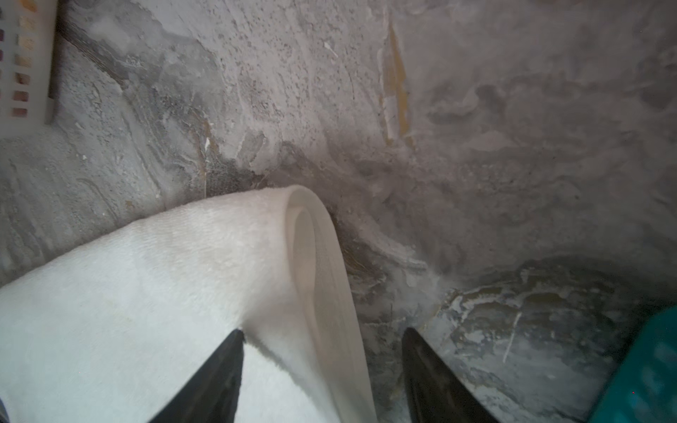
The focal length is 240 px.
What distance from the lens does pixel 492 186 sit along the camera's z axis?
0.360 ft

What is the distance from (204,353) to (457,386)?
126 mm

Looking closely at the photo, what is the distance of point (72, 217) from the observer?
19.0 centimetres

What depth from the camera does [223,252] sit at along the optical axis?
0.111 metres

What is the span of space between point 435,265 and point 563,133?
76 mm

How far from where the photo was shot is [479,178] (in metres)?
0.111

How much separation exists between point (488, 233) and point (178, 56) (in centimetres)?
19.5

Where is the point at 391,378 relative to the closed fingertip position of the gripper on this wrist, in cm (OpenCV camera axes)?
(4.1, 4.3, 4.2)

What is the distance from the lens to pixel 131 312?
0.147m

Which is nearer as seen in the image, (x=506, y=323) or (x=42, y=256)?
(x=506, y=323)

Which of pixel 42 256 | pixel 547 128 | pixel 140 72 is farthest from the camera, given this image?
pixel 42 256

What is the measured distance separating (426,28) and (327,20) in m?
0.048

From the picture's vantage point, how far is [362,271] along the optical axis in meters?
0.132

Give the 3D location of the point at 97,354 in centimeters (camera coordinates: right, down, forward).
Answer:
(-16.0, 9.9, 16.8)

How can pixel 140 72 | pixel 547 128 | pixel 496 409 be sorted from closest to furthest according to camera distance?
pixel 547 128 < pixel 496 409 < pixel 140 72

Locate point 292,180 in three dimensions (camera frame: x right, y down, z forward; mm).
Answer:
(-18, -14, 136)

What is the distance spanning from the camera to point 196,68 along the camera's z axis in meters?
0.141

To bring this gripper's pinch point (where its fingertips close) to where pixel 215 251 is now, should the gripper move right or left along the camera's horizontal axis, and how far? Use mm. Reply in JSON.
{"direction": "left", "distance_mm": 50}

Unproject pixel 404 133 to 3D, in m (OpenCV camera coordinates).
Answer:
(0.040, -0.034, 0.116)

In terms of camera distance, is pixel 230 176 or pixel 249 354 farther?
pixel 230 176

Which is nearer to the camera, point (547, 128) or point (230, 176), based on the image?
point (547, 128)

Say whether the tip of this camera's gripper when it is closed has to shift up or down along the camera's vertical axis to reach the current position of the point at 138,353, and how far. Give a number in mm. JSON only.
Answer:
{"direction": "down", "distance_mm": 37}

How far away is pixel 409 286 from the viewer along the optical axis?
126mm

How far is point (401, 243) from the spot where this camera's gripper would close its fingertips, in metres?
0.061

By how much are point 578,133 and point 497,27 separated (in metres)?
0.054

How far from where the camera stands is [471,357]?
0.404 ft

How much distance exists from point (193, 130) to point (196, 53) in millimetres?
41
